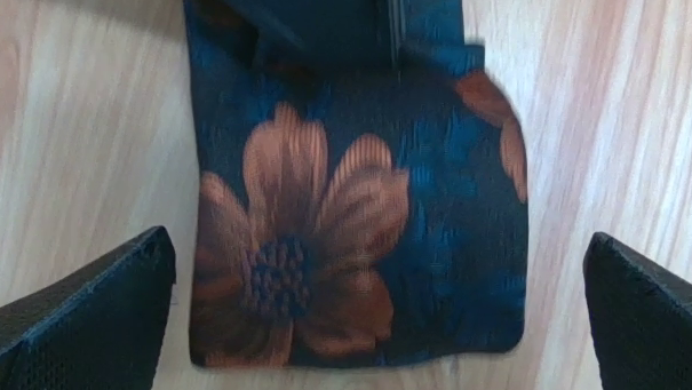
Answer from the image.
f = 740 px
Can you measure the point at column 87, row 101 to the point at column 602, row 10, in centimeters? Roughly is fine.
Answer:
Just about 13 cm.
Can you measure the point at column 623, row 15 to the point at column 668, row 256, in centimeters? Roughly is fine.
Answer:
Just about 6 cm.
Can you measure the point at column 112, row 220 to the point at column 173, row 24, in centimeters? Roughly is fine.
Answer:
Just about 5 cm.
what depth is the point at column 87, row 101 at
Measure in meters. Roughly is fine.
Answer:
Looks like 0.18 m.
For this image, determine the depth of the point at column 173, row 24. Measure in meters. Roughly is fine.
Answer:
I'd say 0.18 m.
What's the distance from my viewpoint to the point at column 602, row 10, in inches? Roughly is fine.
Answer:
7 in from the camera.
